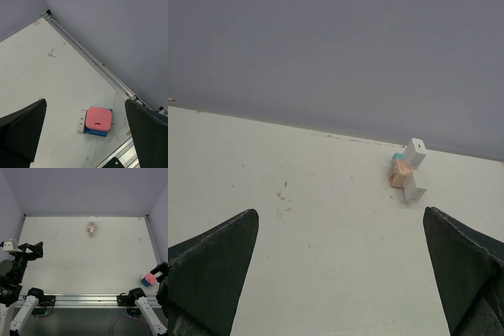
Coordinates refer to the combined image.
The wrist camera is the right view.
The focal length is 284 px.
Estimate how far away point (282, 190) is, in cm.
60.5
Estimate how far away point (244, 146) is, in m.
0.656
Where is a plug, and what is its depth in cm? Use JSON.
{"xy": [415, 152], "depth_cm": 67.5}
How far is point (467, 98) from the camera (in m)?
0.813
